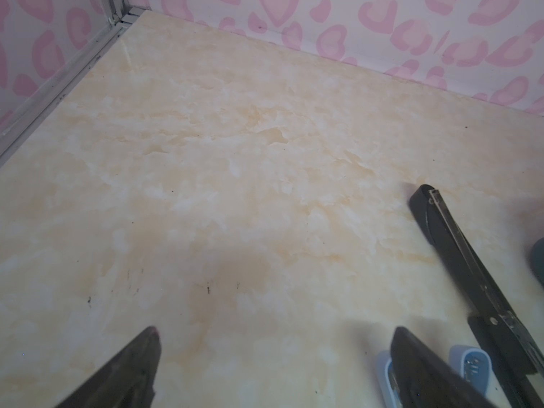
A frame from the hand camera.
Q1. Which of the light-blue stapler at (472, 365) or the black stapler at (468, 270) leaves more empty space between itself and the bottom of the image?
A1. the black stapler

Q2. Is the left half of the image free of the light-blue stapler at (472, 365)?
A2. yes

